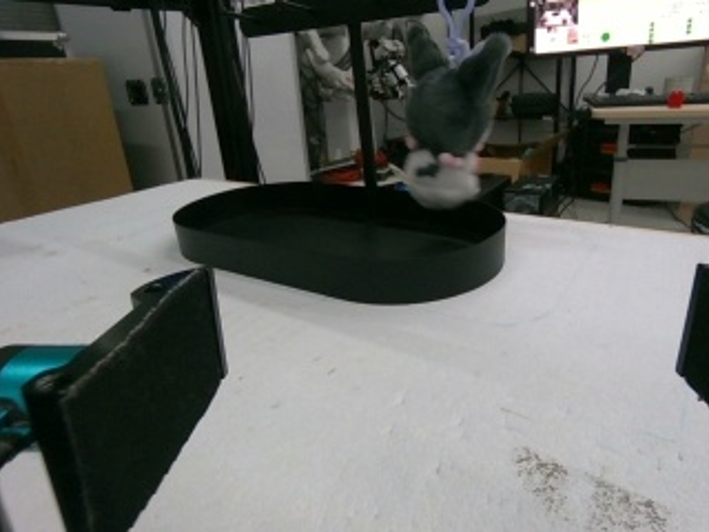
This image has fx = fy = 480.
**Question:** depth of pixel x=417, y=506
**Answer:** 157 millimetres

**Question:** depth of pixel x=599, y=72
**Answer:** 2763 millimetres

**Question:** depth of pixel x=450, y=484
**Answer:** 163 millimetres

**Question:** depth of pixel x=561, y=154
**Answer:** 2630 millimetres

**Question:** depth of pixel x=610, y=131
**Answer:** 2446 millimetres

**Question:** depth of pixel x=227, y=307
**Answer:** 317 millimetres

**Question:** From the camera's point of view, is pixel x=253, y=298 more than 600 millimetres away?
**Answer:** No

**Question:** dist pixel x=450, y=484 to pixel x=253, y=298?
**Answer:** 197 millimetres

